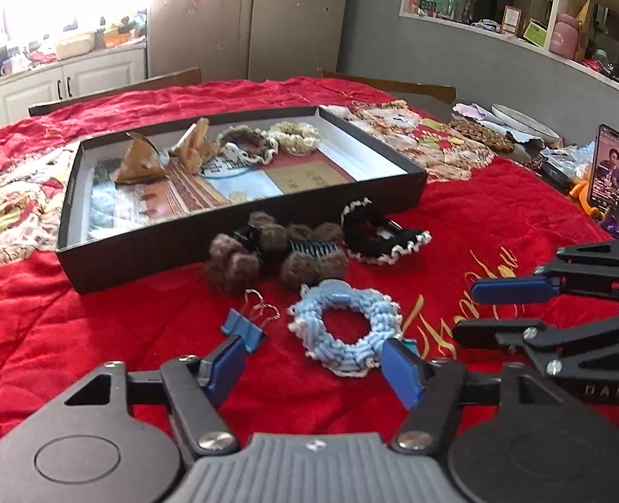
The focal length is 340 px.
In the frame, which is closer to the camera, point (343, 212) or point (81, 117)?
point (343, 212)

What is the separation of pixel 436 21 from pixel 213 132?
1.151 meters

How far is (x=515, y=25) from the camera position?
0.821 metres

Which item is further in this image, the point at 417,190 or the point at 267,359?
the point at 417,190

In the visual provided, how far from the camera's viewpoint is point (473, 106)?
0.777 metres

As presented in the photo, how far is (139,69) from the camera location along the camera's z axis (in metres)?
1.416

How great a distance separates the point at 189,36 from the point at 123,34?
60.4cm

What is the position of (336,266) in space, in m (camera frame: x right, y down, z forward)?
(0.017, 0.010, 0.217)

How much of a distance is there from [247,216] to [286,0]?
148.4cm

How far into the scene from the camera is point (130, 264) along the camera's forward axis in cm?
20.9

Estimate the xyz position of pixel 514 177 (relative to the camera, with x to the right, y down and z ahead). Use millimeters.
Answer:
(310, -114, 441)

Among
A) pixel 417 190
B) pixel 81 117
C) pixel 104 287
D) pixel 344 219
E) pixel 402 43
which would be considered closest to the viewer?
pixel 104 287

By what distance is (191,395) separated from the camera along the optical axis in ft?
0.249

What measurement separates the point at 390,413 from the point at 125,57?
1877mm

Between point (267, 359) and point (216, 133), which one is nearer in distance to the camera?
point (267, 359)

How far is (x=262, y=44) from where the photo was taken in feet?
4.335

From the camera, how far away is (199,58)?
49.06 inches

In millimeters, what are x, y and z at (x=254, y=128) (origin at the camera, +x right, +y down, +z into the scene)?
(-71, -157, 413)

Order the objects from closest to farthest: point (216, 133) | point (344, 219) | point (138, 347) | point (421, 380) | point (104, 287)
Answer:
point (421, 380), point (138, 347), point (104, 287), point (344, 219), point (216, 133)

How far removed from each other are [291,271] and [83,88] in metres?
1.816

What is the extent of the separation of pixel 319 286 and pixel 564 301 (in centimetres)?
22.2

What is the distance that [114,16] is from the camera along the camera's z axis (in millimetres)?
1330

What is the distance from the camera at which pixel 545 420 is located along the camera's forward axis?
54 mm
